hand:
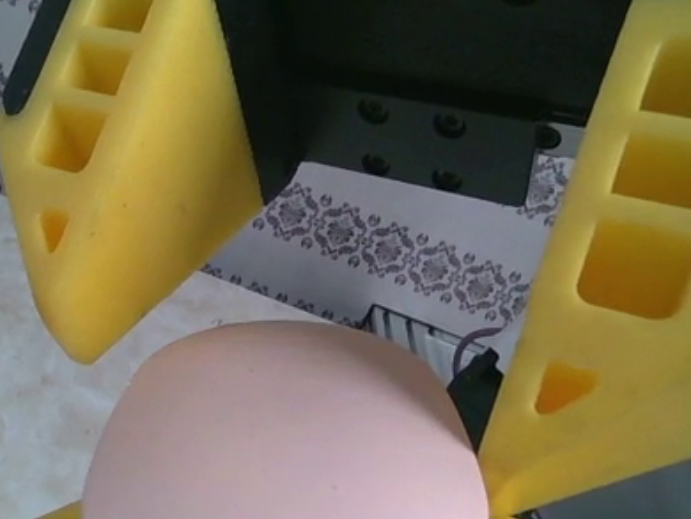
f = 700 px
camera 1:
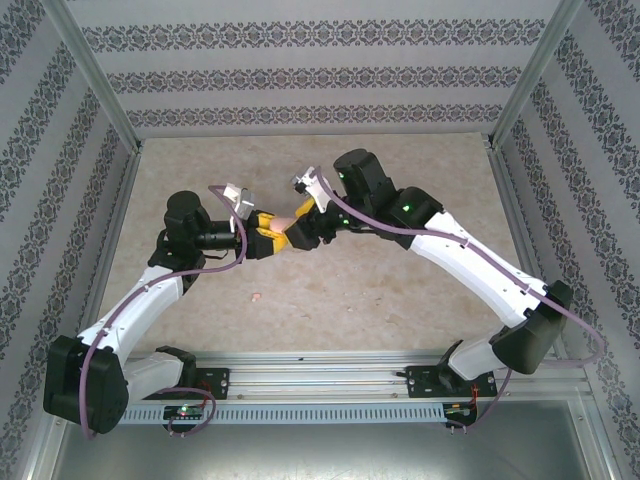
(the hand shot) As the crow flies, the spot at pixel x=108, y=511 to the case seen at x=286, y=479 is sixteen millimetres.
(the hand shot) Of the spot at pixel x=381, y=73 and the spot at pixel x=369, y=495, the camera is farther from the spot at pixel x=381, y=73.
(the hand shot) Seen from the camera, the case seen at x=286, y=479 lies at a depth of sixty-five millimetres.
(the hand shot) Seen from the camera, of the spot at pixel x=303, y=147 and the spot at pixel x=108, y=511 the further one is the spot at pixel x=303, y=147.
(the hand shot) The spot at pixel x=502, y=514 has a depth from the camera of eighty-two millimetres.
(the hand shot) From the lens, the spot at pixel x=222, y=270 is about eight hundred eighteen millimetres away.
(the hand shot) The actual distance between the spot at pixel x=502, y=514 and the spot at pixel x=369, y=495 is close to twenty-five millimetres.
